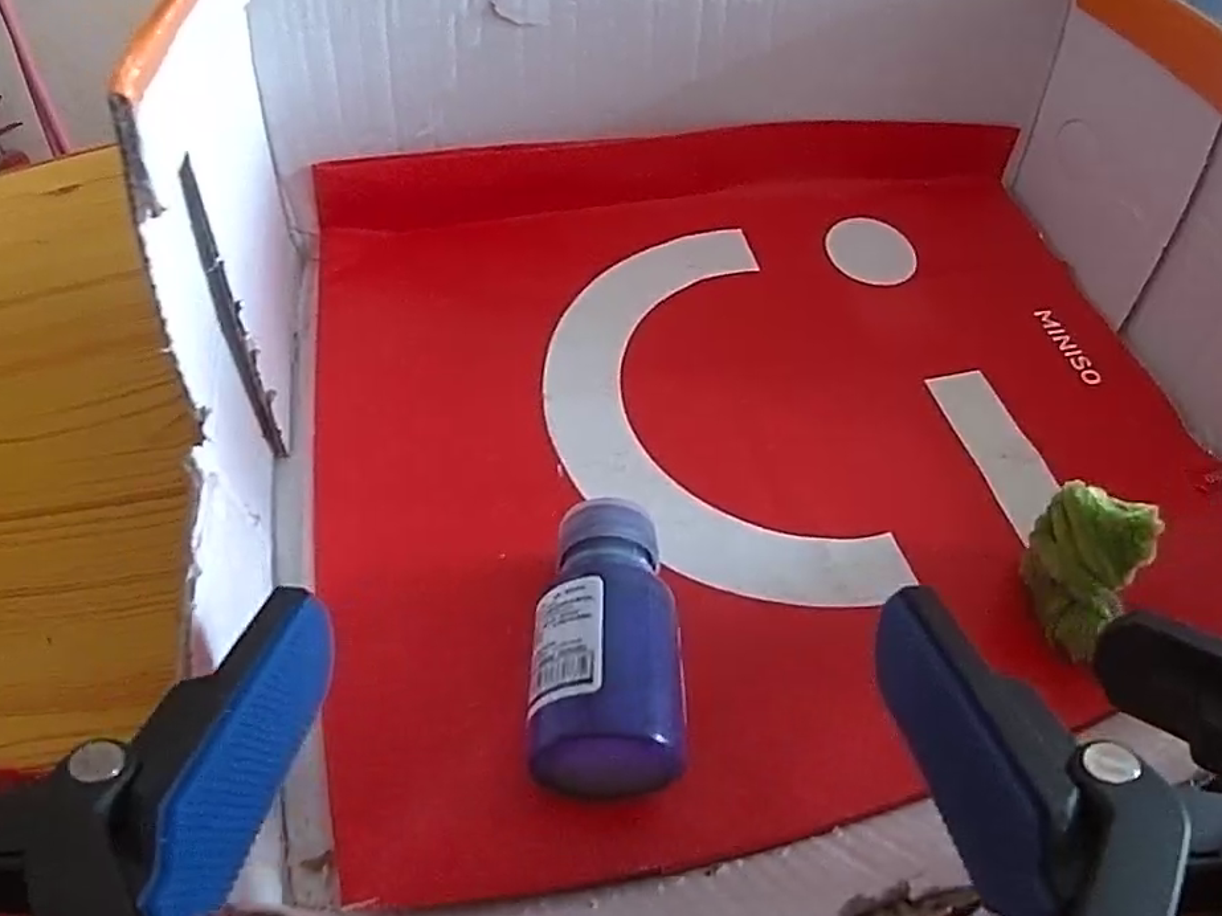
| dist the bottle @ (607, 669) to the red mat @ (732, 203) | 18.5 cm |
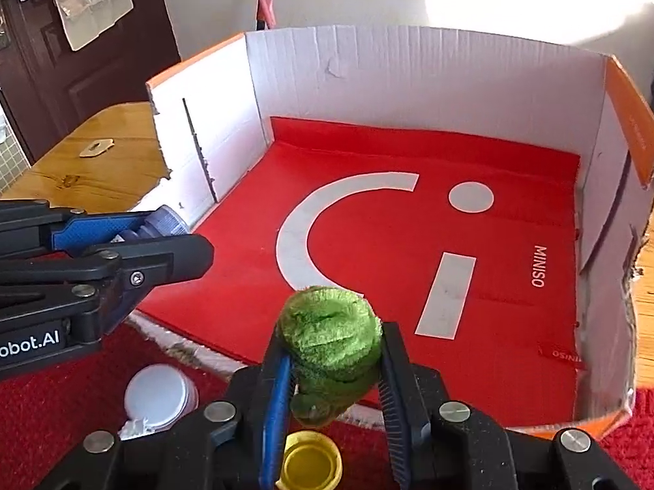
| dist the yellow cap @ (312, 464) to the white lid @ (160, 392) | 8.5 cm |
